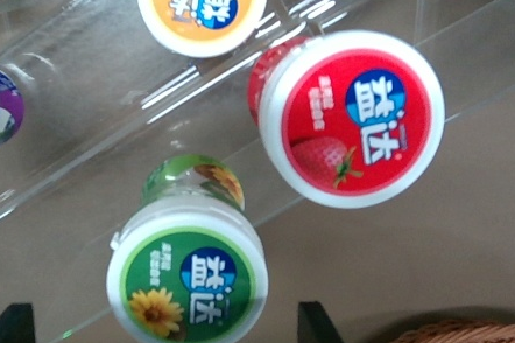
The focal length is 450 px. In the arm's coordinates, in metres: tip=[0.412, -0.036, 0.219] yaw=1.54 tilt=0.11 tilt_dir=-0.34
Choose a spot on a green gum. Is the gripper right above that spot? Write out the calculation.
Green gum: pixel (188, 274)
Spot straight below the gripper: (170, 306)
Offset right in the picture ≈ 0.007 m
Offset up in the picture ≈ 0.014 m
Picture right, in the arm's axes = (cos(yaw), sin(yaw)) = (cos(1.54), sin(1.54)) = (0.031, 1.000)
Picture up, in the arm's axes = (-sin(yaw), cos(yaw)) = (-1.000, 0.031)
Move = offset right * picture right + offset up * picture up = 0.007 * (0.031, 1.000) + 0.014 * (-1.000, 0.031) = (-0.014, 0.007) m
New position = tip + move = (0.412, -0.036) + (-0.014, 0.007) = (0.398, -0.029) m
Distance to move = sqrt((-0.014)^2 + 0.007^2) = 0.016 m
Lined up (within 0.02 m)? 0.016 < 0.02, so yes
